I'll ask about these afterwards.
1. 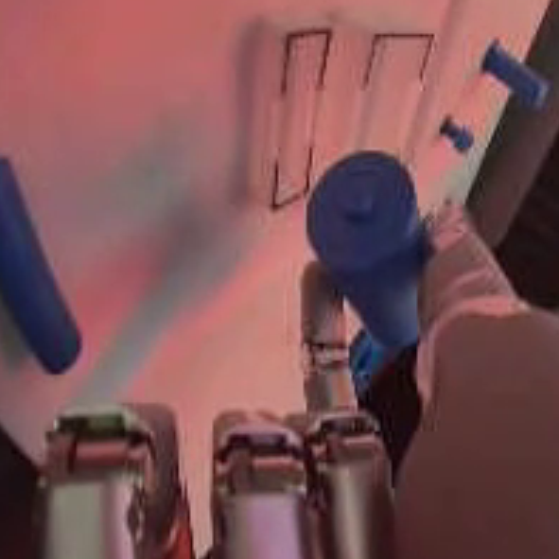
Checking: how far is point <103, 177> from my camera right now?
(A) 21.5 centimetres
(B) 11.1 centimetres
B
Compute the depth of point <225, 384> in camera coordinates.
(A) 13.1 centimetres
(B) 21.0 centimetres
B
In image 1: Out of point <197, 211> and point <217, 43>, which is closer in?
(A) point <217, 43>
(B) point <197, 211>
A
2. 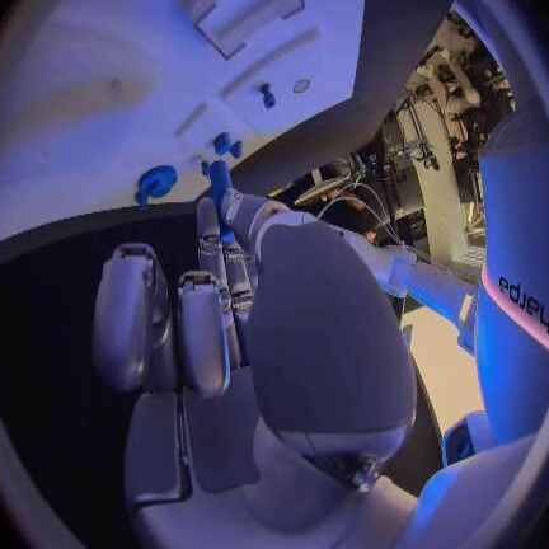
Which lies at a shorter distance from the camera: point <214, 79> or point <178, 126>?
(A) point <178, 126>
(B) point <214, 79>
B
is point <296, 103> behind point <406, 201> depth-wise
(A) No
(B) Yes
A
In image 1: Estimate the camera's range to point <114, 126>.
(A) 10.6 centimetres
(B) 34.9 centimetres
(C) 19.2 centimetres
A
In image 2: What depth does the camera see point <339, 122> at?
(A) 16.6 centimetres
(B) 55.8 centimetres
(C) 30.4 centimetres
C
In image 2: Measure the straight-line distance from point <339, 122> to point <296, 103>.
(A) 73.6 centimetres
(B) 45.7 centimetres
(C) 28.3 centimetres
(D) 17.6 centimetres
D
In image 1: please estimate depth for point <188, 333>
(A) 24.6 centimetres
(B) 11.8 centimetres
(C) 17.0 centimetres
C
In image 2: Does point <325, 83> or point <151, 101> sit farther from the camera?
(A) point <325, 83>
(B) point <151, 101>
A
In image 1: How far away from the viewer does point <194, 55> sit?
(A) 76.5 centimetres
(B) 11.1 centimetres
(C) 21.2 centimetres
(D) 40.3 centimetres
B
